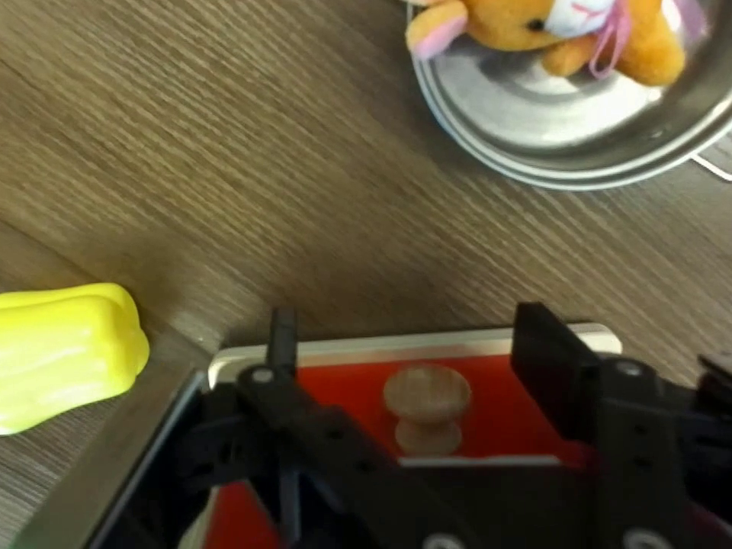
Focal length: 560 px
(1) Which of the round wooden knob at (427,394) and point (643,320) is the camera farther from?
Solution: That would be point (643,320).
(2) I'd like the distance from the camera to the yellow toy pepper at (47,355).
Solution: Looks like 17.8 cm.
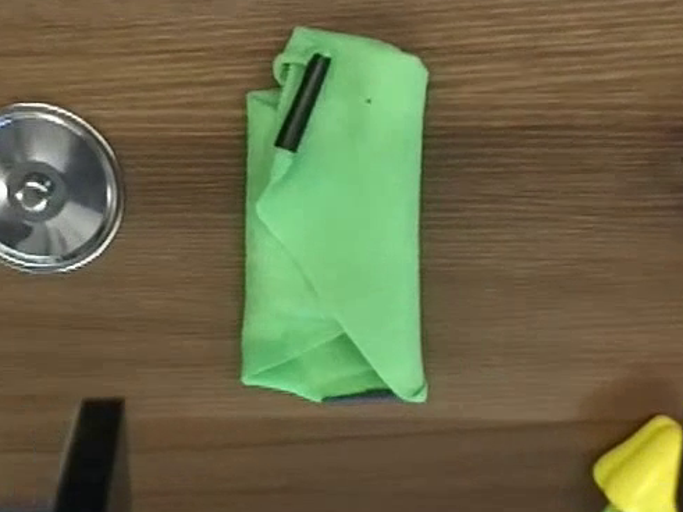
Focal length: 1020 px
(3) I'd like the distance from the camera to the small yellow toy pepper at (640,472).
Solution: Looks like 64.5 cm.
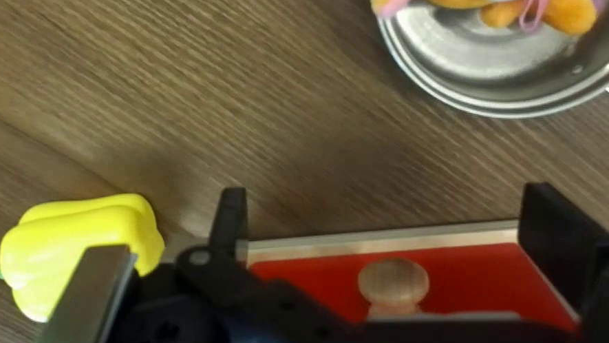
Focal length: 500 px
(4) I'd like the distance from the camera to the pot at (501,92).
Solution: Looks like 19.9 cm.
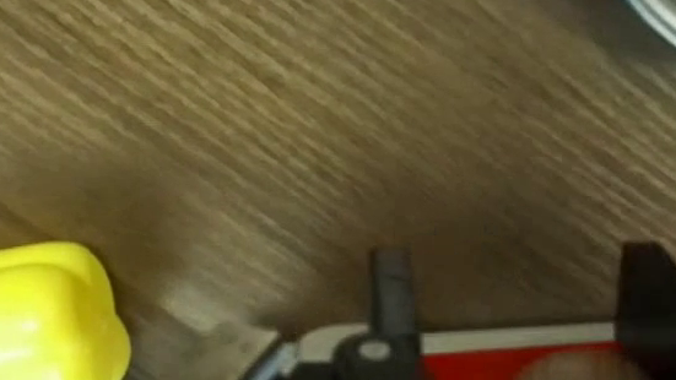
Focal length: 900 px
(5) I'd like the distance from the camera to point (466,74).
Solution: Looks like 19.4 cm.
